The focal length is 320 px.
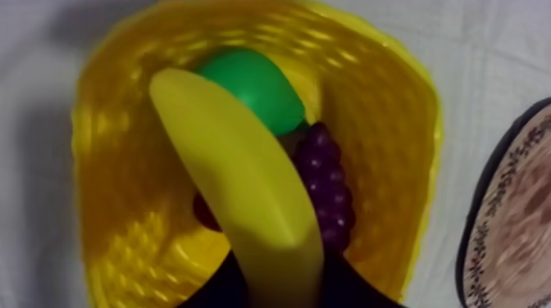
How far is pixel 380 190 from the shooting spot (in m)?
0.197

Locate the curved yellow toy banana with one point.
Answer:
[238, 180]

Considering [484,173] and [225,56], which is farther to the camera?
[484,173]

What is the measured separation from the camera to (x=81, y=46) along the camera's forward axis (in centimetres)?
22.9

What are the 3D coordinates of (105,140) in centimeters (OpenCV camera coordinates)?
(-9.4, -0.9, 15.8)

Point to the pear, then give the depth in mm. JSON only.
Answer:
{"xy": [249, 86], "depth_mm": 192}

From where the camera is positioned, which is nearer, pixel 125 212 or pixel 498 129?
pixel 125 212

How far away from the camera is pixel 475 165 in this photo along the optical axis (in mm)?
283

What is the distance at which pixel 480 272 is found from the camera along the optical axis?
28.9 centimetres

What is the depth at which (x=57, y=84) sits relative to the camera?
0.235 meters

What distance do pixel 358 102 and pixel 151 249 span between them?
0.178 m

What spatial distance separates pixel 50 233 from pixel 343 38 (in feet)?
1.092

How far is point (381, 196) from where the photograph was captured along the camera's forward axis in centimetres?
19.6

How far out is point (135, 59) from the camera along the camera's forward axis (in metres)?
0.156

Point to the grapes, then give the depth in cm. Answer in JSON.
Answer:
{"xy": [328, 183], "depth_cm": 19.8}

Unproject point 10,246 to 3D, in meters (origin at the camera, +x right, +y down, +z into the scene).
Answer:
(-0.319, 0.108, 0.270)

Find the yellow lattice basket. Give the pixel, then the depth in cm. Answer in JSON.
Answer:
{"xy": [389, 156], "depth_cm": 19.0}

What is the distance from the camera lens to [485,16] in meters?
0.248

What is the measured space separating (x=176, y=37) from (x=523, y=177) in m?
0.363

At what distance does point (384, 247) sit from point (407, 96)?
3.79 inches

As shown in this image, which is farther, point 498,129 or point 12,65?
point 498,129
